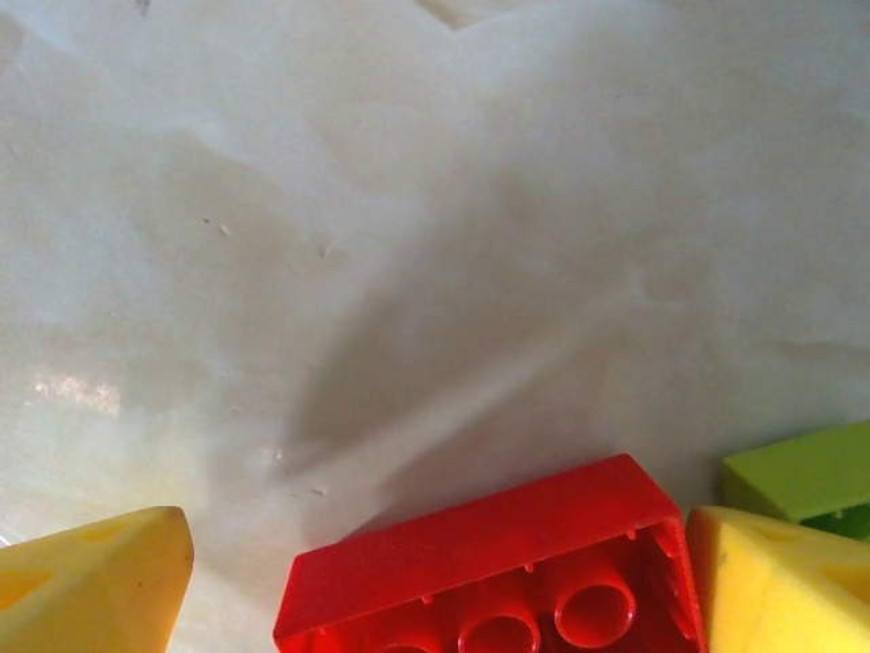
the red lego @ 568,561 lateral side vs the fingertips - right
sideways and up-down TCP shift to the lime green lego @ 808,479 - 2.6 inches right, 0.3 inches up
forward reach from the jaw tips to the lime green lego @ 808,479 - 0.2 inches
